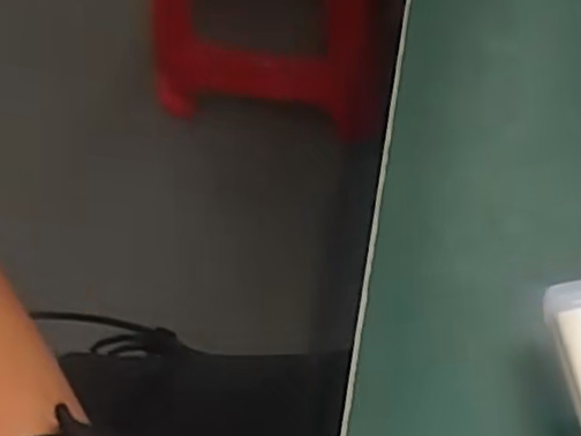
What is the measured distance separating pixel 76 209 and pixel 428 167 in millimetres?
1637

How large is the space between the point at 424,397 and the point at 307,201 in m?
1.064

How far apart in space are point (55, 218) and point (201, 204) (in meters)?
0.544

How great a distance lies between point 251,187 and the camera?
1.446 m

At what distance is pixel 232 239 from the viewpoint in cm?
153.4

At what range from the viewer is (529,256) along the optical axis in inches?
12.76

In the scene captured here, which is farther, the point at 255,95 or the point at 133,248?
the point at 133,248

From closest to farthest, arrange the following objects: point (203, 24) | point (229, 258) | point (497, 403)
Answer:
point (497, 403), point (203, 24), point (229, 258)

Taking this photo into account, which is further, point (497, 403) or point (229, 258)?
point (229, 258)

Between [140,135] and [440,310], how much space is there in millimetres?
1418

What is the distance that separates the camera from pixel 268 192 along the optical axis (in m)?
1.422

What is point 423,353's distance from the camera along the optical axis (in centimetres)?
31.4

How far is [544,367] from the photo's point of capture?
12.03 inches

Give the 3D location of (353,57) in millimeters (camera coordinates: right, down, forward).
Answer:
(86, -212, 1113)

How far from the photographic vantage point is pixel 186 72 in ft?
4.721

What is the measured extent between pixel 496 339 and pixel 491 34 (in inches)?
6.48

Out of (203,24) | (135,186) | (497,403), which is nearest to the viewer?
(497,403)

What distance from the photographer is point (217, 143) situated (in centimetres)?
146.1

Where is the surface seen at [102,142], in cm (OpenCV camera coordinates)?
(-38.6, -15.7, 185.2)

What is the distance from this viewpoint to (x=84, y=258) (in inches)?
75.03

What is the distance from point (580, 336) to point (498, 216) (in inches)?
2.96

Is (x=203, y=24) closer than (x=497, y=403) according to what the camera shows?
No

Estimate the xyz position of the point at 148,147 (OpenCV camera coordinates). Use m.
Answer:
(-0.265, -0.135, 1.677)
